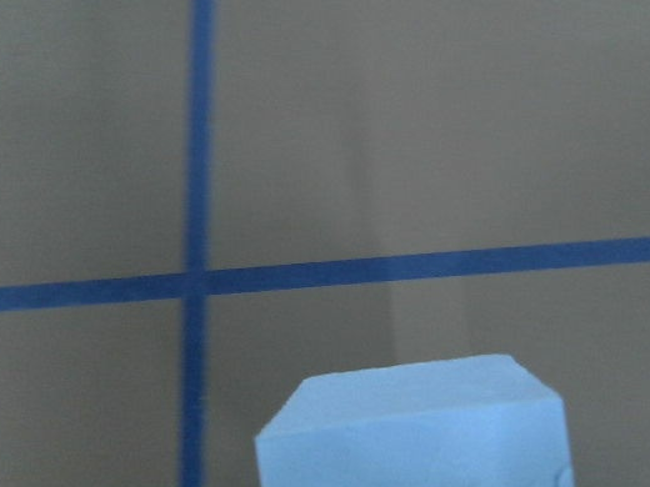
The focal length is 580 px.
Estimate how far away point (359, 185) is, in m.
0.239
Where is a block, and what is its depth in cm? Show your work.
Location: (465, 427)
Edges: (265, 427), (565, 427)
Span in pixels = 565 − 265 = 300 px
Real span ≈ 6.0 cm
Depth = focal length × real span / span in pixels = 580 × 6.0 / 300 = 11.6 cm
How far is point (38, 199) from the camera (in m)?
0.245
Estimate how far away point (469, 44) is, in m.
0.244
